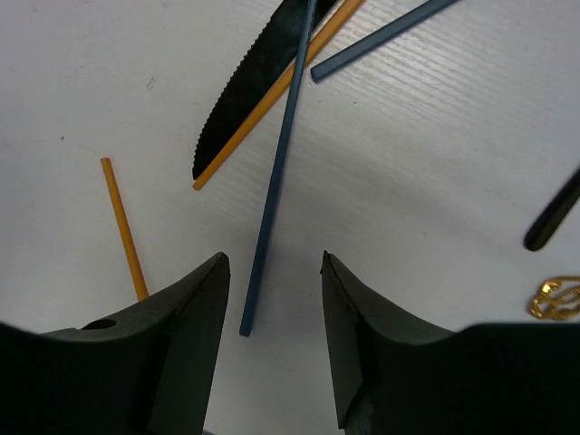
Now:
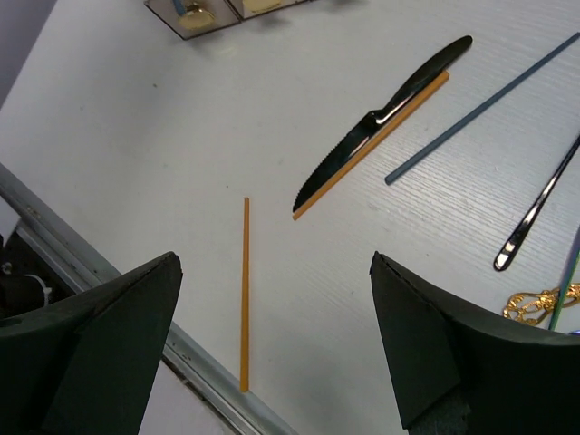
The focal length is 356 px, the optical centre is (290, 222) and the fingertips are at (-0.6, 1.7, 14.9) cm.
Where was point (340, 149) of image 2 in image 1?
[262, 50]
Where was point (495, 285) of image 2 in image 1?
[522, 269]
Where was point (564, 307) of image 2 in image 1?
out of view
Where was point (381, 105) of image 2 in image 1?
out of view
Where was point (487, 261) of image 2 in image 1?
[513, 238]
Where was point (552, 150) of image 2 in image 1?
out of view
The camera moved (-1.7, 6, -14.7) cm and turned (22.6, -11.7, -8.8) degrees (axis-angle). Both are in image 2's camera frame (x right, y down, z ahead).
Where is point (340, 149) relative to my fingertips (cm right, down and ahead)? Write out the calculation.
Same point in image 1: (262, 50)
Lens distortion: small
Without the rotation = (262, 50) rotated by (-22.6, 11.7, 8.8) degrees = (349, 205)
Shift in y = 205 - 149 = 56 px
Pixels from centre = 205 - 222 = -17 px
Depth = (focal length · move down - pixels from centre · move ahead) / shift = (356 · 6 - (-17) · (-14.7)) / 56 = (2136 - 249.9) / 56 = 1886.1 / 56 = 33.7 cm
Right of the camera = (x - centre x) · depth / focal length = (340 - 290) · 33.7 / 356 = 4.7 cm
Down from the camera = (y - centre y) · depth / focal length = (149 - 222) · 33.7 / 356 = -6.9 cm
From the fingertips = (right, down, depth) - fingertips = (4.7, -6.9, 33.7) - (-0.6, 1.7, 14.9) = (5.3, -8.6, 18.8) cm
Would closing now pinch that exact spot? no
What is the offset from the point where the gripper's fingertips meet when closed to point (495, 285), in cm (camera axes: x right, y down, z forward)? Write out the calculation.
Same point in image 1: (522, 269)
Lens distortion: small
Without the rotation = (522, 269) rotated by (-22.6, 11.7, 8.8) degrees = (679, 517)
Shift in y = 517 - 285 = 232 px
Pixels from centre = 517 - 222 = 295 px
Depth = (focal length · move down - pixels from centre · move ahead) / shift = (356 · 6 - 295 · (-14.7)) / 232 = (2136 - (-4336.5)) / 232 = 6472.5 / 232 = 27.9 cm
Right of the camera ≈ 16.3 cm
Down from the camera ≈ 5.0 cm
From the fingertips = (right, down, depth) - fingertips = (16.3, 5.0, 27.9) - (-0.6, 1.7, 14.9) = (16.9, 3.3, 13.0) cm
Would closing now pinch that exact spot? no
